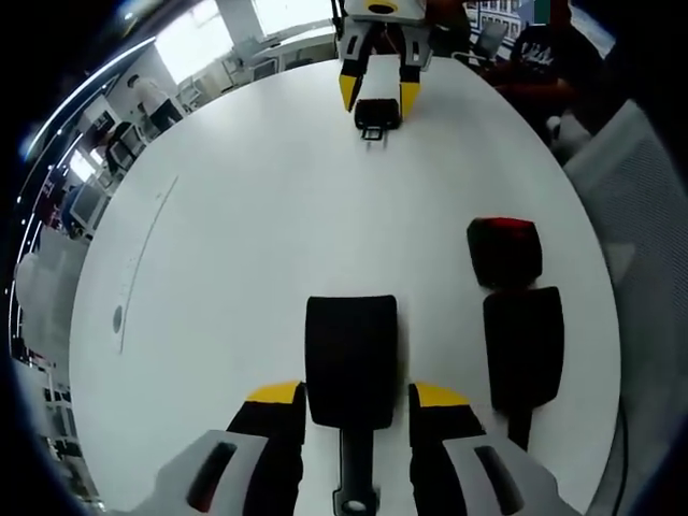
Prompt: Check whether the distance from the camera to point (173, 274) exceeds 37 centimeters. Return JSON.
Response: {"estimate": false}

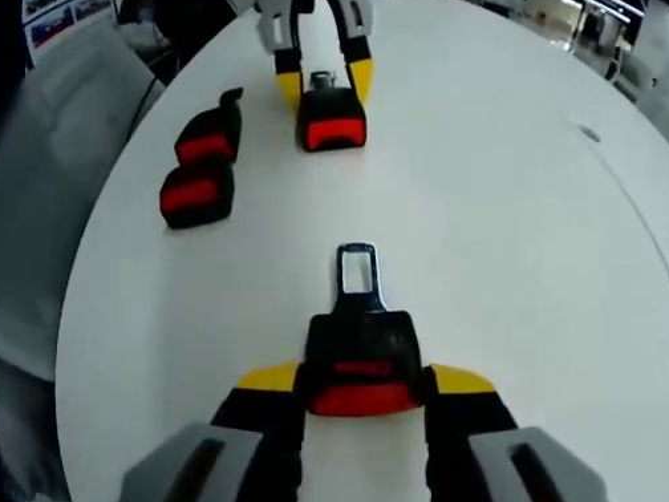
Prompt: Check whether the distance from the camera to point (494, 49) exceeds 20 centimeters. Return JSON.
Response: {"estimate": true}

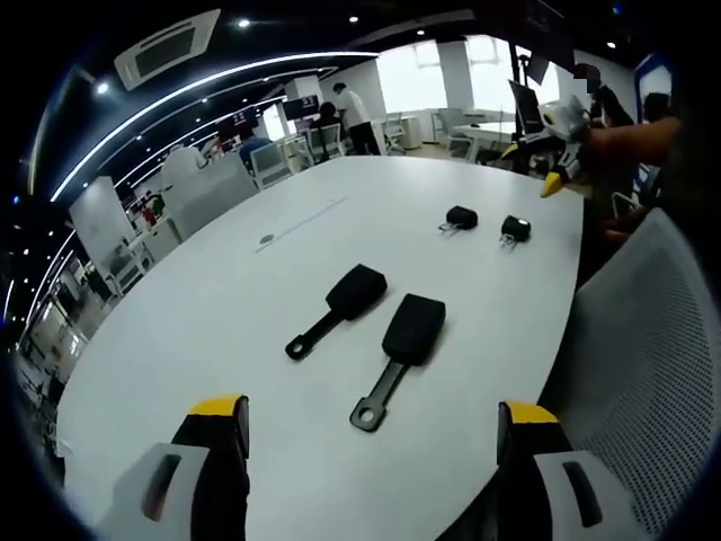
Prompt: Check whether the distance from the camera to point (526, 259) exceeds 20 centimeters. Return JSON.
Response: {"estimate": true}

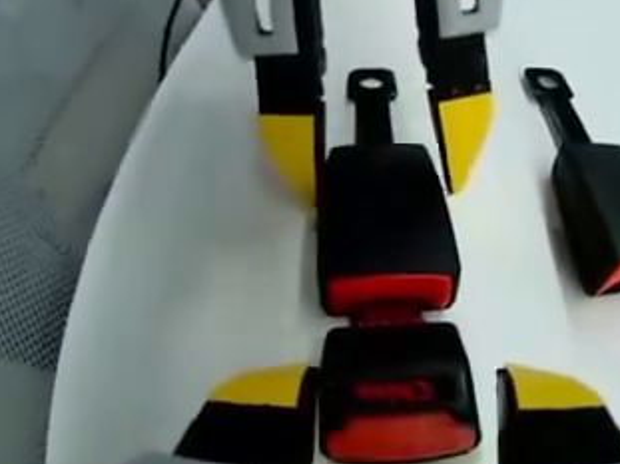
Prompt: Check whether the distance from the camera to point (138, 333) exceeds 9.7 centimeters. Return JSON.
Response: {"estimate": true}

